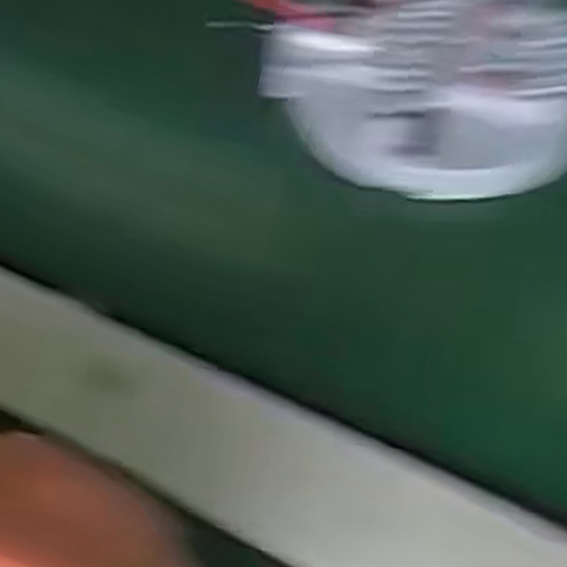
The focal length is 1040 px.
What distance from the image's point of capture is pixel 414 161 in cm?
34.3

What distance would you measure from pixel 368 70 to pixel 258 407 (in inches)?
5.03

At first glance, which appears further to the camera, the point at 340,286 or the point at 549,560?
the point at 340,286

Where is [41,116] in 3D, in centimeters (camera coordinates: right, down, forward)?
(-25.8, -17.8, 109.6)

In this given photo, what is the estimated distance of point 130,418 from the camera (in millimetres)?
303

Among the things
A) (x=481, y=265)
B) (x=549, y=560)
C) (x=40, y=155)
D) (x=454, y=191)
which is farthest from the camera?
(x=40, y=155)

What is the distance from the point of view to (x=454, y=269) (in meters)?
0.984

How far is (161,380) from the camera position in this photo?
0.305 meters

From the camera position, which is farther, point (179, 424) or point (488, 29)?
point (488, 29)

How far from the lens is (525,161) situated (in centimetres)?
34.8

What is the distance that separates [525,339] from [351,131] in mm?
731

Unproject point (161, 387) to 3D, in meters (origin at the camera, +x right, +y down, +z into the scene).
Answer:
(-0.036, 0.030, 0.304)

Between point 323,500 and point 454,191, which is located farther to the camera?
point 454,191

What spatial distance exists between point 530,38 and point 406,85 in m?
0.050

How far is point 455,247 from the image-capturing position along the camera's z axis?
95.9cm

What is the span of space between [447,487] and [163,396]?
83mm

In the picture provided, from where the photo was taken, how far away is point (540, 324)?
1.024 metres

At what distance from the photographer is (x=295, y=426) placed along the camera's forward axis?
29.9cm

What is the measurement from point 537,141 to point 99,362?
0.159 m

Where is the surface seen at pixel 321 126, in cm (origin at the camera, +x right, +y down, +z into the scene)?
(1.2, -5.2, 34.9)

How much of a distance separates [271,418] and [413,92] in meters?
0.124

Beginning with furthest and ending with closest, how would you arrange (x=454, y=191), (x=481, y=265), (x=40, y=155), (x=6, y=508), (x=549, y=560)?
(x=40, y=155)
(x=481, y=265)
(x=454, y=191)
(x=549, y=560)
(x=6, y=508)

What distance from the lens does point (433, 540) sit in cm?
28.0
